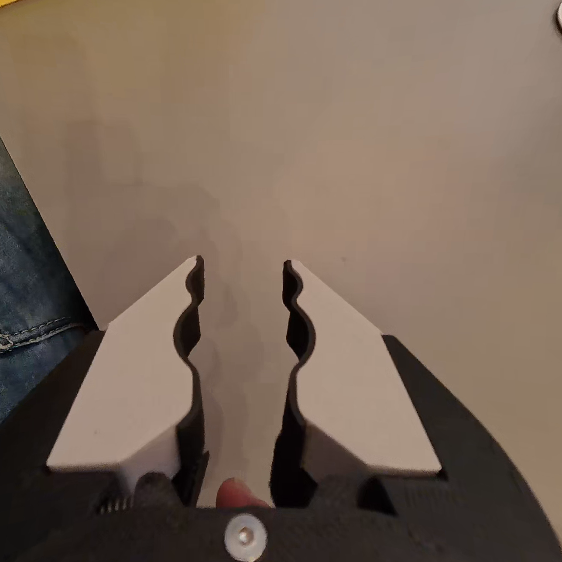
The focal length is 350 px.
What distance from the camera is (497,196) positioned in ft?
0.84

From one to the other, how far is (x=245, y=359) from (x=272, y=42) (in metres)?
0.24

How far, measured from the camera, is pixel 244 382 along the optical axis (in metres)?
0.20

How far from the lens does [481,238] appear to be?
24.3 centimetres

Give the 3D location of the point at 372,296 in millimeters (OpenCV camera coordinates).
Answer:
(53, 10, 221)

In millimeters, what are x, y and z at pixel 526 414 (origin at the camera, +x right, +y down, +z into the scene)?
(134, 76, 210)

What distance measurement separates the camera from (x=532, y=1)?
1.045ft

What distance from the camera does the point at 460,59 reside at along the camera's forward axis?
0.952ft

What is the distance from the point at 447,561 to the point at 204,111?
266 mm

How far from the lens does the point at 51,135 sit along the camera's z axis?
8.95 inches

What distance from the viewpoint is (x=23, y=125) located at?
0.743ft

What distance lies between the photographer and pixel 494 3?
31.3 centimetres

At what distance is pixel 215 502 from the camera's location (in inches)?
6.82

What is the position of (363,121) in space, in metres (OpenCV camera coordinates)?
(0.055, -0.111, 0.262)
